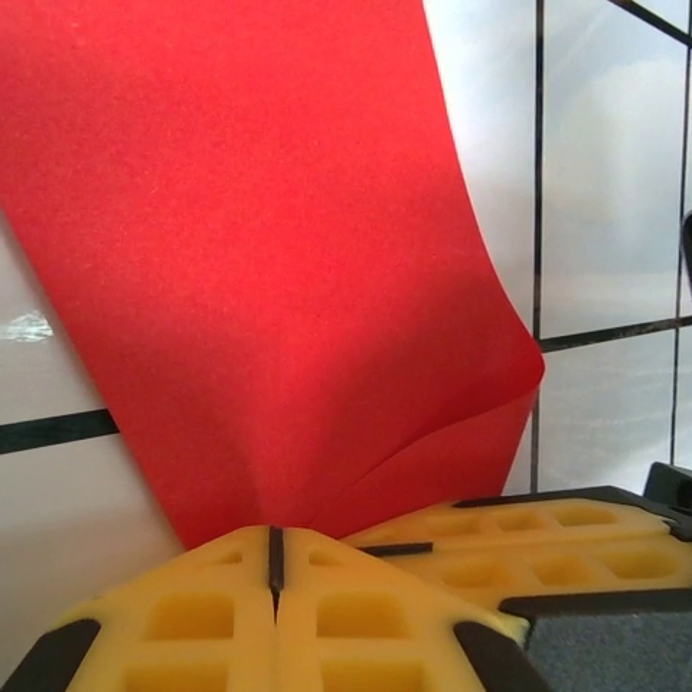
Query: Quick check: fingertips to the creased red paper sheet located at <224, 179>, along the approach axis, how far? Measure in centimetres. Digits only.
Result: 2.7
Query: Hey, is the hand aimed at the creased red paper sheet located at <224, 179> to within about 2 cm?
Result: Nope
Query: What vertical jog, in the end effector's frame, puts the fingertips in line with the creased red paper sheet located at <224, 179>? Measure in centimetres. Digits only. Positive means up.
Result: 5.6
